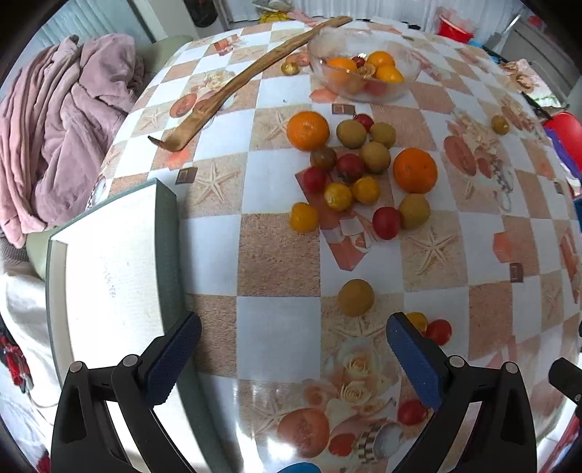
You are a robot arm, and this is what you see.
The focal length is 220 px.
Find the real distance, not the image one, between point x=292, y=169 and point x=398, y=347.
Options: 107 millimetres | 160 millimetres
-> 160 millimetres
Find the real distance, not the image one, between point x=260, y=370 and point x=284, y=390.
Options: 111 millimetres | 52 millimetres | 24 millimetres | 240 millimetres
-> 24 millimetres
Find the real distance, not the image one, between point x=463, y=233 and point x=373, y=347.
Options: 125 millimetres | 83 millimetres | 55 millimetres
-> 125 millimetres
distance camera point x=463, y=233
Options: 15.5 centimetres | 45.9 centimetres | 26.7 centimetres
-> 15.5 centimetres
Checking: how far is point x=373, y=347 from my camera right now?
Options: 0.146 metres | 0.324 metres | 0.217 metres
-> 0.146 metres
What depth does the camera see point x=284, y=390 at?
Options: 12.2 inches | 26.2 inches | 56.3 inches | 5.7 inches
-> 5.7 inches
